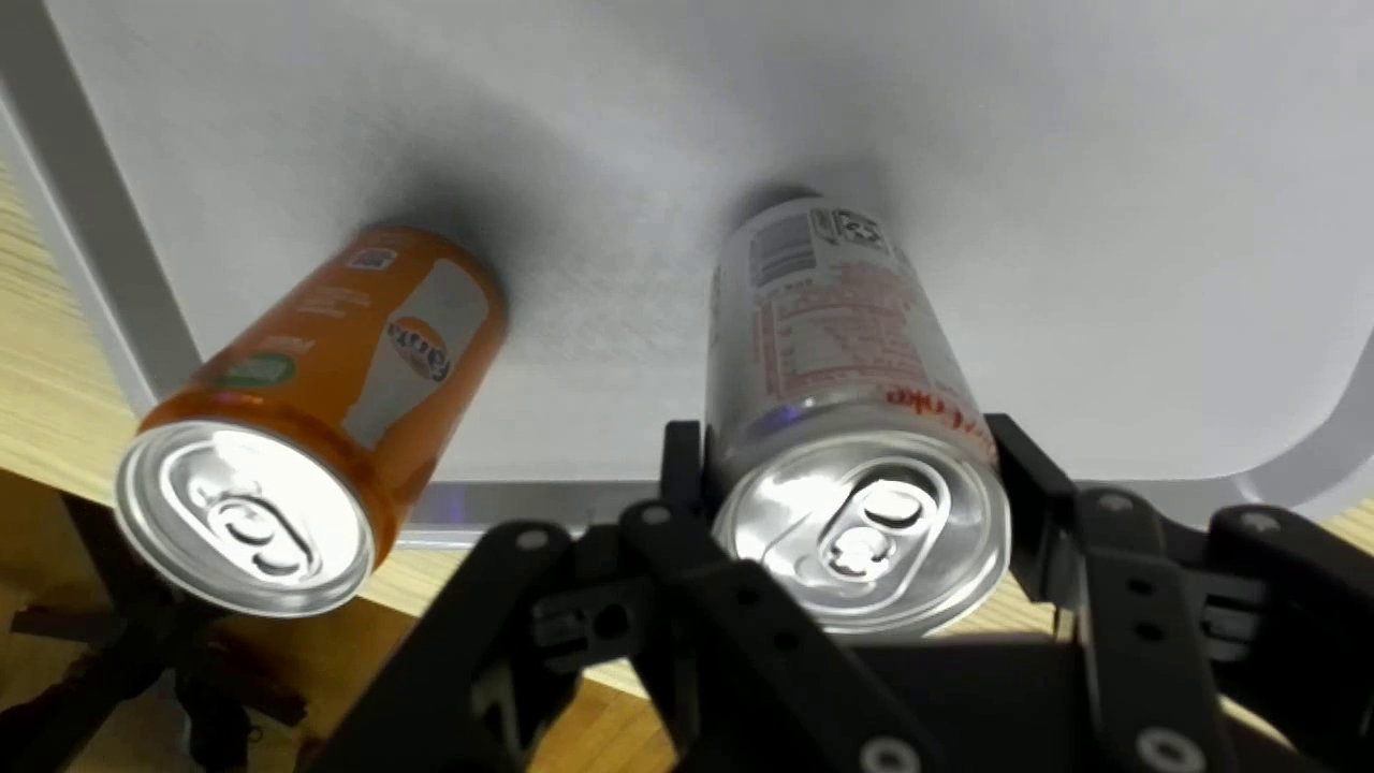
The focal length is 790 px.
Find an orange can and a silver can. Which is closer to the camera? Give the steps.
Orange can: pixel (279, 463), depth ≈ 15.5 cm
Silver can: pixel (851, 449), depth ≈ 13.3 cm
Comparison: 13.3 < 15.5
Answer: silver can
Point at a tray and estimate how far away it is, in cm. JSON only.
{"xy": [1104, 154], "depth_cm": 21.3}
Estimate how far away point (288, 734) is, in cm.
162.6
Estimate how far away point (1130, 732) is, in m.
0.073
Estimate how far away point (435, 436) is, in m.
0.194
